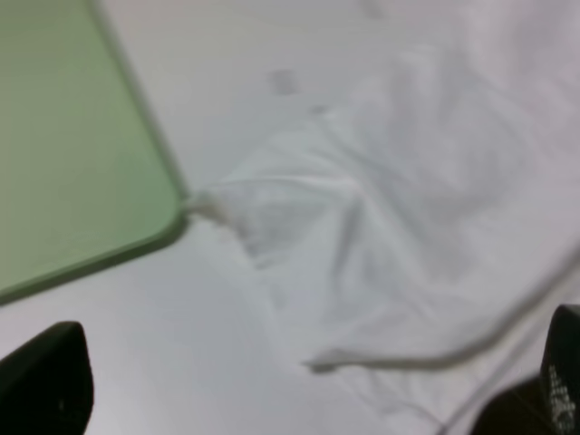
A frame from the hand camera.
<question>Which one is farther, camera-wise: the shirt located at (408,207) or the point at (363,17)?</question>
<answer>The point at (363,17) is more distant.</answer>
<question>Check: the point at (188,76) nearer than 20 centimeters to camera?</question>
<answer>no</answer>
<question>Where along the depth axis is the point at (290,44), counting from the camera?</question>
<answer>About 51 centimeters.</answer>
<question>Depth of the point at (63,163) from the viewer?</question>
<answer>About 43 centimeters.</answer>
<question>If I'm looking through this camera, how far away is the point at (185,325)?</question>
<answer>Its depth is about 37 centimeters.</answer>
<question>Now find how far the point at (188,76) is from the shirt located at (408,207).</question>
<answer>Approximately 23 centimeters.</answer>
